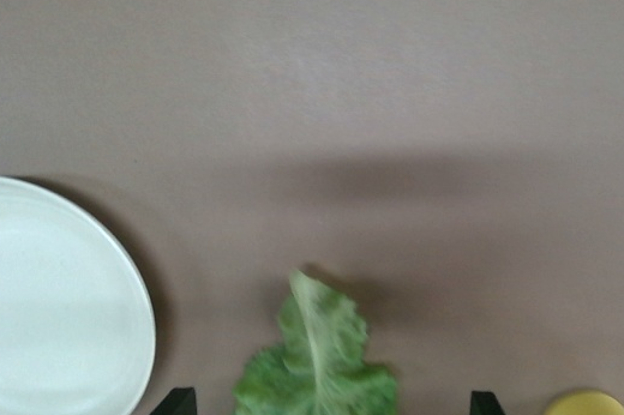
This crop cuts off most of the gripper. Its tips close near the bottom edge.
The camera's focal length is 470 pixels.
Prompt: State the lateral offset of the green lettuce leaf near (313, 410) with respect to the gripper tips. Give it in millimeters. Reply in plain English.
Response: Seen from the wrist camera, the green lettuce leaf near (313, 410) is offset from the fingertips by 27 millimeters left.

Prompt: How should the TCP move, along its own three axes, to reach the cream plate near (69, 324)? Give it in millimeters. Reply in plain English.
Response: The hand-frame displacement from the fingertips to the cream plate near (69, 324) is 201 millimeters left, 24 millimeters down and 163 millimeters forward.

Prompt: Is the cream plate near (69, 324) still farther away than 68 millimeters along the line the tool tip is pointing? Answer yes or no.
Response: Yes.

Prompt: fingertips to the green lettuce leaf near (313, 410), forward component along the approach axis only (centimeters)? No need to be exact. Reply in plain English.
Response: Looking down the gripper's axis, the fingertips are behind the green lettuce leaf near (313, 410) by 15 centimeters.

